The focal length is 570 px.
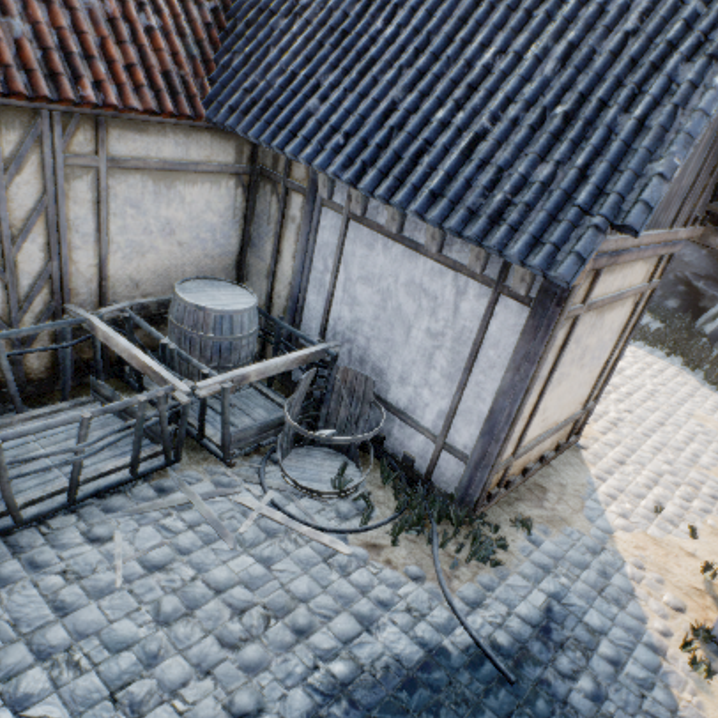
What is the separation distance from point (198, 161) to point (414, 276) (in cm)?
272

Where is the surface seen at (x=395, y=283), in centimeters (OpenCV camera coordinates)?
(40, -76, 610)

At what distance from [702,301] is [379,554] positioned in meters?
13.5

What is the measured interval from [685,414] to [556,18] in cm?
748

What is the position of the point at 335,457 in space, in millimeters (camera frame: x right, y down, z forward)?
(-264, 1160, 6463)

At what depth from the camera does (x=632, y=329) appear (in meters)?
7.23

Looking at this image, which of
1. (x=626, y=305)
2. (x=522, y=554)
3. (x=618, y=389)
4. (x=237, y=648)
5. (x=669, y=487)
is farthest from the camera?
(x=618, y=389)

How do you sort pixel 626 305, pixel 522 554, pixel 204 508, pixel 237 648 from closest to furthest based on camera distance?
pixel 237 648
pixel 204 508
pixel 522 554
pixel 626 305

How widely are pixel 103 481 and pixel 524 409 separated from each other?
406 cm

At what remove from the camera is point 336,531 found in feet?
17.6

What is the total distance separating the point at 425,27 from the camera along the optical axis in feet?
18.2

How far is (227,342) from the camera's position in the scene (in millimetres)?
6515

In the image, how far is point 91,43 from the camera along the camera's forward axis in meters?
5.53

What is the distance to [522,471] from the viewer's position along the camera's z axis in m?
6.74

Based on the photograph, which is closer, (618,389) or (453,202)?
(453,202)

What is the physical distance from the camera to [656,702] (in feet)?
14.5

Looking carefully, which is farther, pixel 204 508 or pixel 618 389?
pixel 618 389

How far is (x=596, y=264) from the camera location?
4865mm

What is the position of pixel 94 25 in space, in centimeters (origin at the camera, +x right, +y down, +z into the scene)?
(-239, -298, 566)

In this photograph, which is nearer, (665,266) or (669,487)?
(665,266)

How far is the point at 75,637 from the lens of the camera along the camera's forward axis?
395 cm

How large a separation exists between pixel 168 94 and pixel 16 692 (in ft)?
17.5

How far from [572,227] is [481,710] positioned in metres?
3.66
